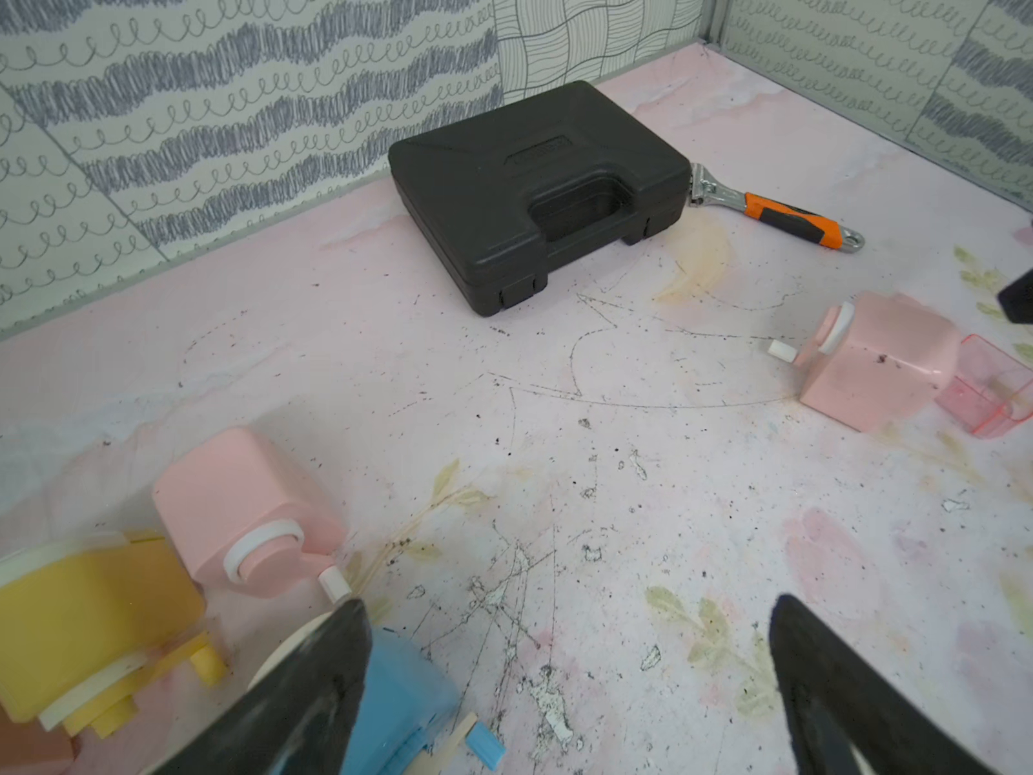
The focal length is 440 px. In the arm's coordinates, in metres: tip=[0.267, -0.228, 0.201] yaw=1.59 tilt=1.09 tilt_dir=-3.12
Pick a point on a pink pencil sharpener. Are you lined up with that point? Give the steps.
Pink pencil sharpener: pixel (257, 531)
Where the gripper would land if lowered straight down: (575, 676)
Offset right in the image ~ -0.157 m
Offset up in the image ~ 0.055 m
Image right, in the arm's axes = (cos(yaw), sin(yaw)) = (cos(1.59), sin(1.59)) = (-0.019, 1.000)
Image up, in the arm's axes = (-sin(yaw), cos(yaw)) = (-1.000, -0.019)
Move = offset right * image right + offset up * image up = -0.157 * (-0.019, 1.000) + 0.055 * (-1.000, -0.019) = (-0.052, -0.158) m
New position = tip + move = (0.267, -0.228) + (-0.052, -0.158) = (0.215, -0.386) m
Length of the move = sqrt((-0.052)**2 + (-0.158)**2) = 0.166 m
Lined up (within 0.02 m)? 0.166 >= 0.02, so no
